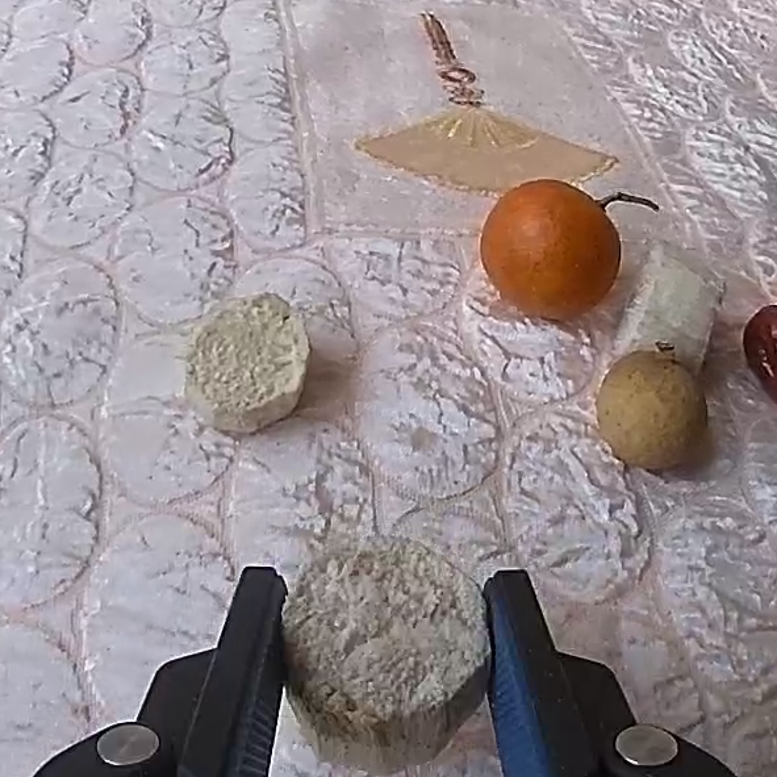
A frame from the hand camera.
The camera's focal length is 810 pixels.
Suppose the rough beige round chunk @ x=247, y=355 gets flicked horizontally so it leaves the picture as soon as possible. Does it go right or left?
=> left
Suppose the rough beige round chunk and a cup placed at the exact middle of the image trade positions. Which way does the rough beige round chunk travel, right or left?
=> right
